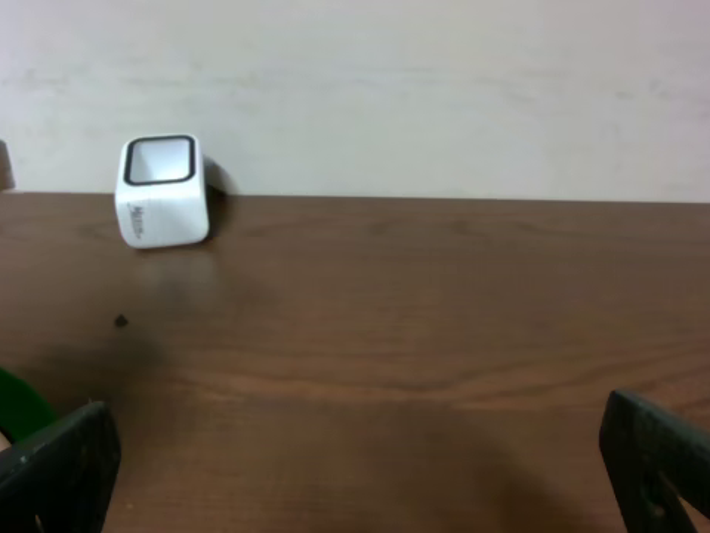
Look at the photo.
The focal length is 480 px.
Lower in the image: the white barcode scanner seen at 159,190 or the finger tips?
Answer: the finger tips
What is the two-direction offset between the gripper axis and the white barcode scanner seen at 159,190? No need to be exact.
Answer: left by 190 millimeters, down by 57 millimeters
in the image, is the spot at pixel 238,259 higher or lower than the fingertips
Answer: higher
